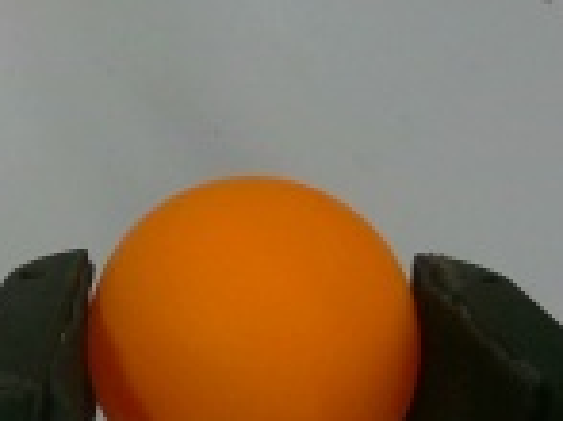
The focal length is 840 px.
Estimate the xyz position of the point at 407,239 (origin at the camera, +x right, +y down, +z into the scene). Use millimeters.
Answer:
(35, 9, 241)

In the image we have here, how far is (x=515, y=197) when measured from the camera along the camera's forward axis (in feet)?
0.836

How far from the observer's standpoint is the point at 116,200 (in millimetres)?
227

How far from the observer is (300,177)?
9.52 inches

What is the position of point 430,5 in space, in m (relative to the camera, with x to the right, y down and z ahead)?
(0.047, -0.065, 0.281)

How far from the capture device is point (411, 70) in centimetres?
26.7

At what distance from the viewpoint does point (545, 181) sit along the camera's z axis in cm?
25.9

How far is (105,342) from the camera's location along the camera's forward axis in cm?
8.5

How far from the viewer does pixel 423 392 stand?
0.092m

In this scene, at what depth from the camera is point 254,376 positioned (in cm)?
7.7

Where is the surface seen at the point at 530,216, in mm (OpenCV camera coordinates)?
(71, 2, 253)

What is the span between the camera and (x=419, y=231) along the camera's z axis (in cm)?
24.3
